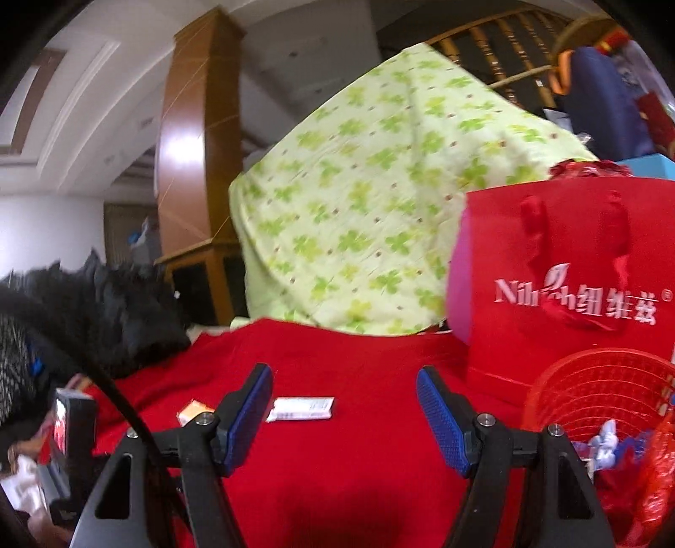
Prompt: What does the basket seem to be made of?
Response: Plastic

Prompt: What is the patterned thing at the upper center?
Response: It is a pale cloth printed with green leaves or flowers.

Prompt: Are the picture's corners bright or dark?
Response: Dark, nearly black

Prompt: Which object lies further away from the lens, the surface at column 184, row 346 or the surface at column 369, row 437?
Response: the surface at column 184, row 346

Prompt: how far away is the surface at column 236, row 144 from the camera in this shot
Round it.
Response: 121 centimetres

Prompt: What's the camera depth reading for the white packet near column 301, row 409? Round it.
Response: 41 centimetres

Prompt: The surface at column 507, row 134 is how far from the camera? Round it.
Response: 47 centimetres

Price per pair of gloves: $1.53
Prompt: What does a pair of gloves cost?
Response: $1.53

